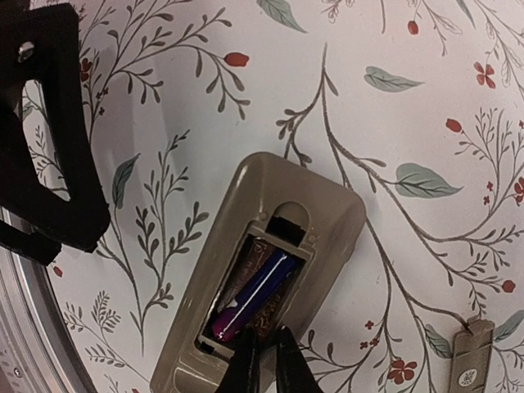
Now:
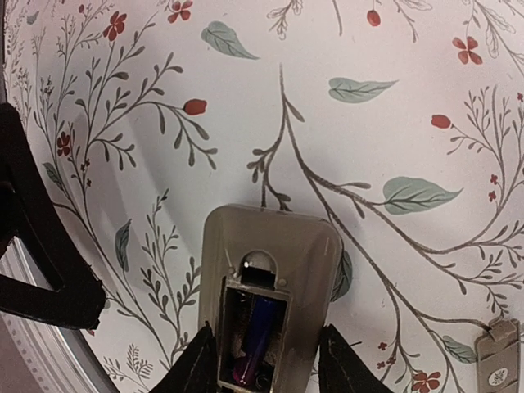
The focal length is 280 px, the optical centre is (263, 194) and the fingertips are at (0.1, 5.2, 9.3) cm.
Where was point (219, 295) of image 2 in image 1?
[237, 241]
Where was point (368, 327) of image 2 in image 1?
[359, 302]
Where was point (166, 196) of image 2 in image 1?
[185, 137]
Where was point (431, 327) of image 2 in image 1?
[416, 312]
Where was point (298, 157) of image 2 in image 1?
[326, 125]
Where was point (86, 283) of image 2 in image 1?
[96, 202]
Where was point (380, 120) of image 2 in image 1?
[403, 111]
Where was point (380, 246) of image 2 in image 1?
[385, 221]
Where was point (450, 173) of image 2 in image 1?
[455, 171]
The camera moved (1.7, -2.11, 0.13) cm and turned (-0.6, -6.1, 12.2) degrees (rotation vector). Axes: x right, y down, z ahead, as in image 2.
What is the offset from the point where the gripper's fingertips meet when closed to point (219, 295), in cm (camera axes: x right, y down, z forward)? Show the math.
Match in image 1: (237, 241)
Lens distortion: too large to triangulate
Depth by eye ≈ 9.2 cm
Right of the camera ≈ -1.5 cm
Down from the camera ≈ 3.5 cm
Offset = (right, down, depth) - fingertips = (-1.5, 3.5, 9.2) - (0.1, 5.2, 9.3) = (-1.6, -1.7, -0.1) cm
Between the fingers? maybe
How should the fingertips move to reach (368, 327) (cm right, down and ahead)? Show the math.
Match in image 1: (359, 302)
Lens distortion: too large to triangulate
Depth by eye ≈ 10.0 cm
Right of the camera ≈ 4.3 cm
Down from the camera ≈ 5.4 cm
Offset = (right, down, depth) - fingertips = (4.3, 5.4, 10.0) - (0.1, 5.2, 9.3) = (4.2, 0.2, 0.7) cm
Between the fingers? maybe
